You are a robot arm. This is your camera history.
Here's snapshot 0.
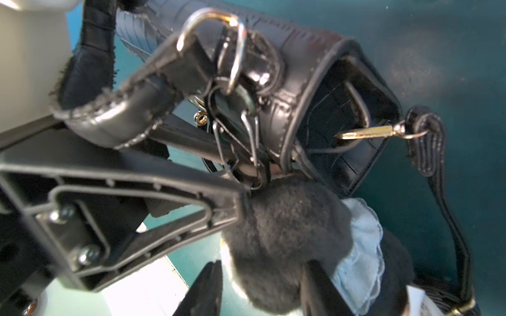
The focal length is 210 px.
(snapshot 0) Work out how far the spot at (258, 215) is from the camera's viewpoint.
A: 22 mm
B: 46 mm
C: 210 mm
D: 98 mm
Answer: D
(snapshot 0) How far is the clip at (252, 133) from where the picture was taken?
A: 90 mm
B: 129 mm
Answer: A
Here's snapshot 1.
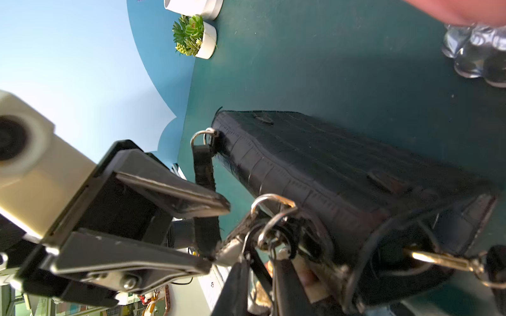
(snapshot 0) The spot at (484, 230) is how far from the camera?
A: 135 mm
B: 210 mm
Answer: A
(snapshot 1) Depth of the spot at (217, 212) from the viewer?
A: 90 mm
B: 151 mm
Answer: B
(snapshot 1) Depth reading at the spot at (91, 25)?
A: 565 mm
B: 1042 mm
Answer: A
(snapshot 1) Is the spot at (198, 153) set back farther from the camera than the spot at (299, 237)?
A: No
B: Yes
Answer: B
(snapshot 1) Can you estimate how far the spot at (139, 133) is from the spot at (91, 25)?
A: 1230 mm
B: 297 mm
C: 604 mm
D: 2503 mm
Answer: B
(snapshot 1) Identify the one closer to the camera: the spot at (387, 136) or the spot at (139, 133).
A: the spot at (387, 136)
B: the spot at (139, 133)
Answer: A
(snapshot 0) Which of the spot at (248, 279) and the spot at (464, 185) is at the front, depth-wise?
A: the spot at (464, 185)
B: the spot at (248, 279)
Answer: B
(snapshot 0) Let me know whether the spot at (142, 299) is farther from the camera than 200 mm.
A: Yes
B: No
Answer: A
